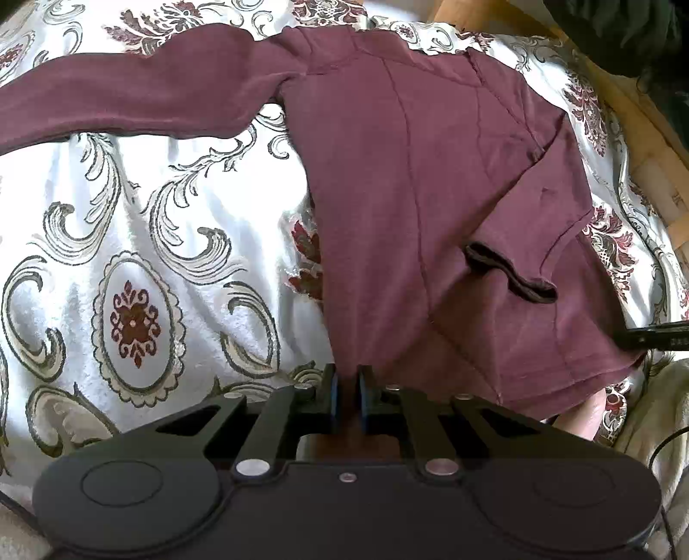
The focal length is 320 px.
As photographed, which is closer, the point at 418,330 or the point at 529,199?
the point at 418,330

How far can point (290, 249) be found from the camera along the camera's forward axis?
0.743ft

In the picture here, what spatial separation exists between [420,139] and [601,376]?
296 mm

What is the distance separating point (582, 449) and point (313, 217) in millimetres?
229

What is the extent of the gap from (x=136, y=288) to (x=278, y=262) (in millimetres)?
98

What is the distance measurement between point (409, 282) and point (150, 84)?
0.274 meters

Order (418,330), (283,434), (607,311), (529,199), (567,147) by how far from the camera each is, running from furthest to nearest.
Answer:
(567,147) > (529,199) > (607,311) > (418,330) > (283,434)

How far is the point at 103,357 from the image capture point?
141mm

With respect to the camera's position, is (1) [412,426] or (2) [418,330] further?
(2) [418,330]

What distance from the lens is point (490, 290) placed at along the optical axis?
23.7 centimetres

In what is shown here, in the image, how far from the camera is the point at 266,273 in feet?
0.696

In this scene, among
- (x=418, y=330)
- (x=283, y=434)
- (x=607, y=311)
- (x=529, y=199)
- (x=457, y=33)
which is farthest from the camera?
(x=457, y=33)

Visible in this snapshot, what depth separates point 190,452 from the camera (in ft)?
0.199

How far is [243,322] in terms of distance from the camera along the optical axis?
19.4cm

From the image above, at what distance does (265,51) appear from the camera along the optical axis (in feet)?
0.963

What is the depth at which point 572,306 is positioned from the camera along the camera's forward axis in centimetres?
26.4

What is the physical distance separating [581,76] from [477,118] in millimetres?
353

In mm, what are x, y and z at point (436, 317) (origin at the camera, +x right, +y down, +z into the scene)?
(63, 15, 225)

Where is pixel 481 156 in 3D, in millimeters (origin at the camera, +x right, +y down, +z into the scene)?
(163, -172, 345)

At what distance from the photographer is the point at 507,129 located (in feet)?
1.231

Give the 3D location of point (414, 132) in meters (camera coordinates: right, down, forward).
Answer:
(0.072, -0.181, 0.317)

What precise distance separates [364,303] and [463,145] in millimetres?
259

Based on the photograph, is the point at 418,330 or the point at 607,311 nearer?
the point at 418,330
